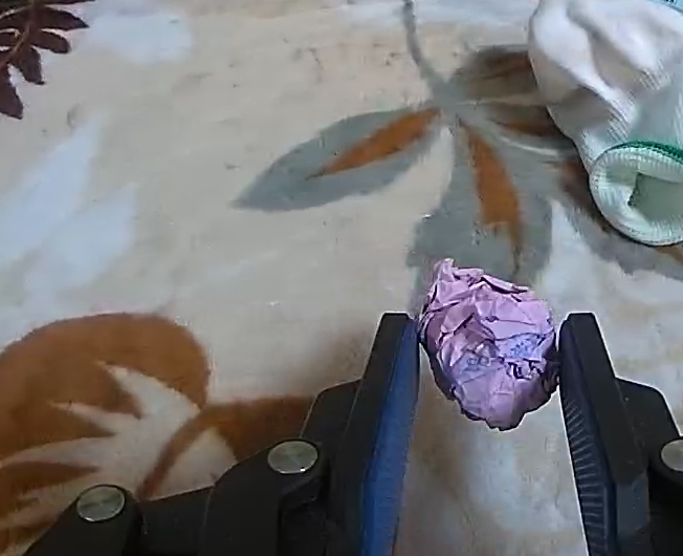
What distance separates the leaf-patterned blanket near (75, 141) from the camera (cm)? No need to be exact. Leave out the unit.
20
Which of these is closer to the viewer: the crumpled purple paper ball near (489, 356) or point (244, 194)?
crumpled purple paper ball near (489, 356)
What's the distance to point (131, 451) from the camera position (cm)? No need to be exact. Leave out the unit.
14
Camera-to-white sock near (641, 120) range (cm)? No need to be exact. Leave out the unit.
19
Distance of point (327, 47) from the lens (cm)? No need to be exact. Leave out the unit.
24
